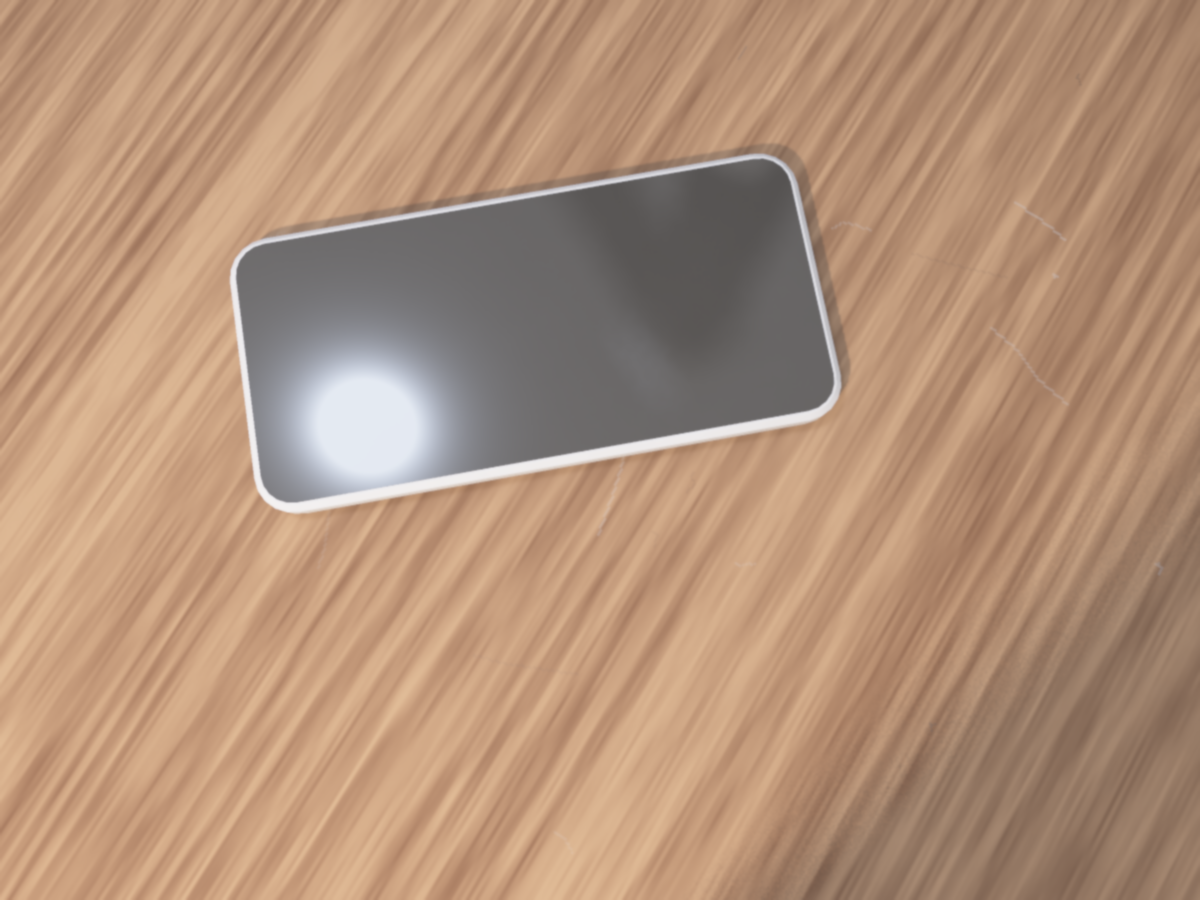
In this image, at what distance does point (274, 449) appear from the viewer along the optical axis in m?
0.220

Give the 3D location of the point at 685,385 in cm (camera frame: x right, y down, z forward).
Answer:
(2.1, -1.6, 22.1)

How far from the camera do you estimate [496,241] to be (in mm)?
227

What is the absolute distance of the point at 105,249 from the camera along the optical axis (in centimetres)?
23.6

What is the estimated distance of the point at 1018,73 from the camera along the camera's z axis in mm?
242

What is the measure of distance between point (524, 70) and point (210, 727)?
18.8cm

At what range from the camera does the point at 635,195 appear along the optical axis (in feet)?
0.750

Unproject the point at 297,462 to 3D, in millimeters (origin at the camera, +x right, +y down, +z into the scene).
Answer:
(-74, 3, 219)

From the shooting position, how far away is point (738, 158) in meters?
0.231

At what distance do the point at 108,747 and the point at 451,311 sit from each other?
0.136m

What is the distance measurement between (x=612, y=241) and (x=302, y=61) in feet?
0.332

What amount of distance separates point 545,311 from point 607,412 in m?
0.030

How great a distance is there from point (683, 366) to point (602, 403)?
0.073 ft

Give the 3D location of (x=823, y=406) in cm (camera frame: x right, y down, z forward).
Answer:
(5.5, -1.1, 22.0)

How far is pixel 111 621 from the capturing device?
22.2 centimetres

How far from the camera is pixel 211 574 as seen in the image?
0.224 metres

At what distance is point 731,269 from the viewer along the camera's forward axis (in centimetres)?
22.6

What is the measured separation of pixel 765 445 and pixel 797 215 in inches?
2.33
